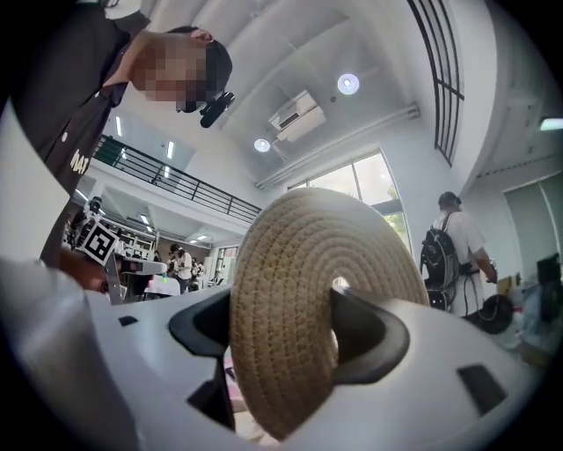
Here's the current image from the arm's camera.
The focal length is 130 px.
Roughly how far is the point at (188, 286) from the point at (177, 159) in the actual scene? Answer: 5.73 meters
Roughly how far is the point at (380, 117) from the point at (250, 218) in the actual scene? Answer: 5.43 meters
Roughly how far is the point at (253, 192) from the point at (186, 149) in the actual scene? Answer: 3.33 meters
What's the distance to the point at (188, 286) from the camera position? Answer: 2.27 meters
